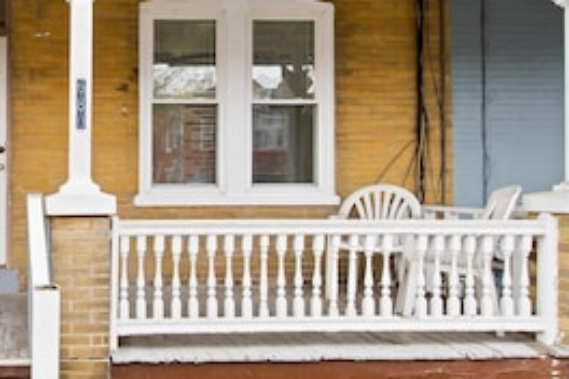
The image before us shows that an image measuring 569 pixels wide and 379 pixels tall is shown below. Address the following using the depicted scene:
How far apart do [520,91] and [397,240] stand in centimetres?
190

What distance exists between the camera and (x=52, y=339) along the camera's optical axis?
4.61 meters

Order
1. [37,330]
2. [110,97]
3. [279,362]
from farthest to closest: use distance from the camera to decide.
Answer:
[110,97], [279,362], [37,330]

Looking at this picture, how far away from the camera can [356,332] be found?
19.6 feet

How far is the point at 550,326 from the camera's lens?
19.0 feet

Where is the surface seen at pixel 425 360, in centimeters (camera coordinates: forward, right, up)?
(557, 85, -103)

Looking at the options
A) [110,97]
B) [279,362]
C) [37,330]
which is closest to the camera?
[37,330]

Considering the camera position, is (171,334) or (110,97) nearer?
(171,334)

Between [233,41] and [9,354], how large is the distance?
3155mm

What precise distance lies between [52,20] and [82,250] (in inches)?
105

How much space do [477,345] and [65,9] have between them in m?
4.08

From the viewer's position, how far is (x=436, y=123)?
7.51 m

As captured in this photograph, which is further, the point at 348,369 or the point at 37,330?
the point at 348,369

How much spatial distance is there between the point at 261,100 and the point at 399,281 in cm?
204

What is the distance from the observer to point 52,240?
514 centimetres

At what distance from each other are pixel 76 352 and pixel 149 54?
283cm

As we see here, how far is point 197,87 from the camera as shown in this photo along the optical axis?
733cm

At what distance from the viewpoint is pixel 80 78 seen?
203 inches

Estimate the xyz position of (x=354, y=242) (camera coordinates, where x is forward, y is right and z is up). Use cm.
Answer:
(573, 44, -33)

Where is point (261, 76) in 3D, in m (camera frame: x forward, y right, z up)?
(7.41, -0.19, 0.97)

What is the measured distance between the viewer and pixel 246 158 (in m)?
7.32

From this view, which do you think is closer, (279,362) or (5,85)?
(279,362)

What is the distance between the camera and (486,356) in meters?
5.63
